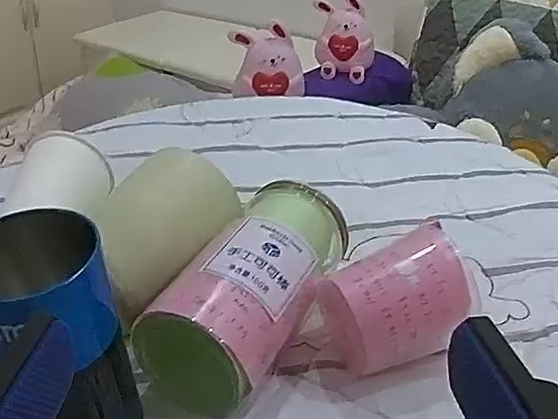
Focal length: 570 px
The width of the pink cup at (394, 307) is 3.0 inches.
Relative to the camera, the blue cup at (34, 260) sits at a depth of 9.6 inches.
